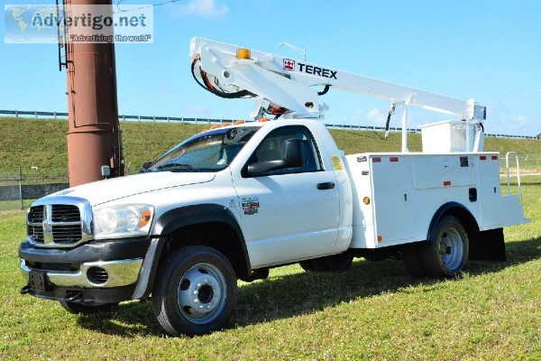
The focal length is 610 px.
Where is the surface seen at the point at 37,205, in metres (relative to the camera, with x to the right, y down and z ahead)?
(-2.28, 0.24, 5.98)

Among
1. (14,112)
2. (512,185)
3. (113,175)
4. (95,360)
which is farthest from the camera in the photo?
(14,112)

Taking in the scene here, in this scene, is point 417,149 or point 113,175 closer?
point 113,175

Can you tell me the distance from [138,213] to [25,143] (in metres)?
50.2

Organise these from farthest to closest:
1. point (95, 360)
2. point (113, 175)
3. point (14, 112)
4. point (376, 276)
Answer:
point (14, 112)
point (113, 175)
point (376, 276)
point (95, 360)

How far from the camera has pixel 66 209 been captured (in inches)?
223

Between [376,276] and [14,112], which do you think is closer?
[376,276]

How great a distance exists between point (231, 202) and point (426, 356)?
2348 millimetres

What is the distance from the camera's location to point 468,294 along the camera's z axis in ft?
22.9

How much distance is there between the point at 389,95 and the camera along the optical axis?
1402cm

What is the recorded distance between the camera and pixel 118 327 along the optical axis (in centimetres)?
640

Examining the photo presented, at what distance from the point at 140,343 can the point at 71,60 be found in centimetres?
1087

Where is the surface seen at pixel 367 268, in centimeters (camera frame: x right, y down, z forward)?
(151, 137, 952)

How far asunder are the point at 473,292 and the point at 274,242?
2.46 meters

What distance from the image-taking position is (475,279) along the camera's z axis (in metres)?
7.90

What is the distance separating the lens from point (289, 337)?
5.46 m

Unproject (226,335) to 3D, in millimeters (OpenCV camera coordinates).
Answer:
(-404, 1427, 5648)

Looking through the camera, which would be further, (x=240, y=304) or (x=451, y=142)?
(x=451, y=142)

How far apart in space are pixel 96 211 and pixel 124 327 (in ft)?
5.07

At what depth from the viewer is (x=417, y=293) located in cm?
716

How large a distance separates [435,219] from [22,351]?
5.21 m

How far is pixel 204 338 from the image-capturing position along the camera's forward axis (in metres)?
5.55

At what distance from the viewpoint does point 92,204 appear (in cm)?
549
